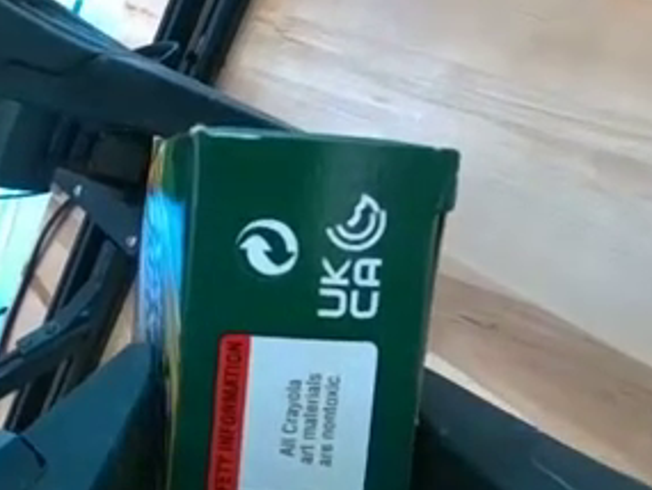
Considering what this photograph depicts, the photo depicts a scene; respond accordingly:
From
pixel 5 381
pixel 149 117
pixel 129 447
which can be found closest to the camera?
pixel 129 447

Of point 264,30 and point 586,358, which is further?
point 264,30

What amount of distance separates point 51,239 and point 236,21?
10.53 inches

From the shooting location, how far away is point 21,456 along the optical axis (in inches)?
2.58

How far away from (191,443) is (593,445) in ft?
0.90

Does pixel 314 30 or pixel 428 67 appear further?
pixel 314 30

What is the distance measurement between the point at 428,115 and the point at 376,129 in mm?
34

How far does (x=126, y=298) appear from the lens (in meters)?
0.57

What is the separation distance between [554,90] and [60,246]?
1.444 ft

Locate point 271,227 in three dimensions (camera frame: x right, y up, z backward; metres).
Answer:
(-0.006, 0.002, -0.075)

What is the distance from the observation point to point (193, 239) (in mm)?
75

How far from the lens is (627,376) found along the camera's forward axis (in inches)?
12.31

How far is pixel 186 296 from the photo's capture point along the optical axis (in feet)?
0.25

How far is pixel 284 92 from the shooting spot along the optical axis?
1.592ft

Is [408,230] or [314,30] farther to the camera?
[314,30]

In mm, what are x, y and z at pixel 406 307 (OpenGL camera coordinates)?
(8, -6, -79)

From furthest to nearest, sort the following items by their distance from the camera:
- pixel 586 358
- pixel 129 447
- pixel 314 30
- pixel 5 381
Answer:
pixel 5 381
pixel 314 30
pixel 586 358
pixel 129 447

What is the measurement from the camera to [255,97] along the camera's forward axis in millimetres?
504

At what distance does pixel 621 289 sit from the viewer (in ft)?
1.06

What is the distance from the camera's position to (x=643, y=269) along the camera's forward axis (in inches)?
12.50

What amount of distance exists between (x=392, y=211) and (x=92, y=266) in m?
0.54

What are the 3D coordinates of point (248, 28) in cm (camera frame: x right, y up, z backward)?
(-5.6, 15.3, -52.6)
